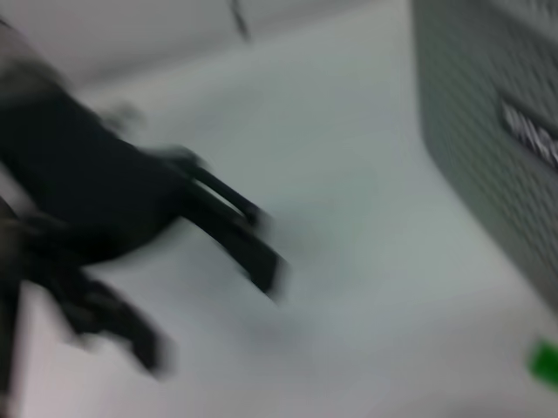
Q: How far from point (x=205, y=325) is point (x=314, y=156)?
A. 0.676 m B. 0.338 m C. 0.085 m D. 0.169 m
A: D. 0.169 m
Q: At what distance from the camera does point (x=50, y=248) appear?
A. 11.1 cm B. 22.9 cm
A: B. 22.9 cm
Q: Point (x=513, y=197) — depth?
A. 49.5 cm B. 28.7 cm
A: B. 28.7 cm
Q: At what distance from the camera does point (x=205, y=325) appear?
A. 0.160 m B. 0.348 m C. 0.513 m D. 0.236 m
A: B. 0.348 m
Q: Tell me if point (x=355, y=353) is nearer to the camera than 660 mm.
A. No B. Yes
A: B. Yes
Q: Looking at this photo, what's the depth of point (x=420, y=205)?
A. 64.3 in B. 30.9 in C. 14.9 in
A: C. 14.9 in
